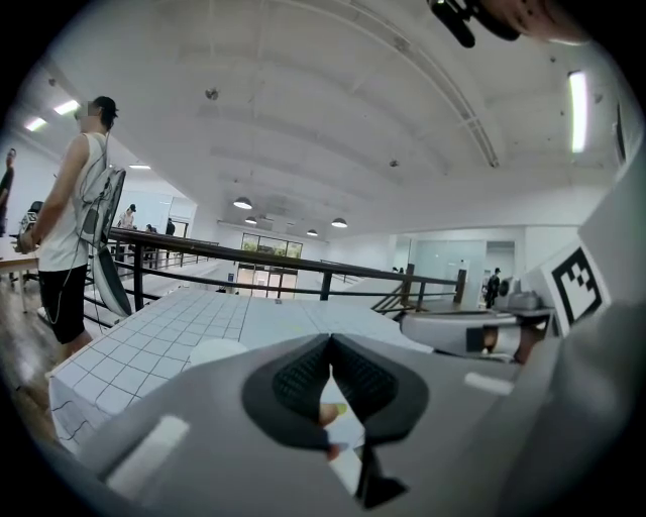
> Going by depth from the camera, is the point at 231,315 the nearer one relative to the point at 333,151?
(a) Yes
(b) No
a
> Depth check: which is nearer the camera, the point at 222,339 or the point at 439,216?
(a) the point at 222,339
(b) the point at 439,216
a
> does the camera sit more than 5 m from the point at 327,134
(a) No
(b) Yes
a
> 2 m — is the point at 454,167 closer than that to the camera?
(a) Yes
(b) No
b
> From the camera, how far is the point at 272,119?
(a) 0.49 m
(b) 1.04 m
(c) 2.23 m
c
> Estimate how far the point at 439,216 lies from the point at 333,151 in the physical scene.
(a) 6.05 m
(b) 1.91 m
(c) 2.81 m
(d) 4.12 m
c
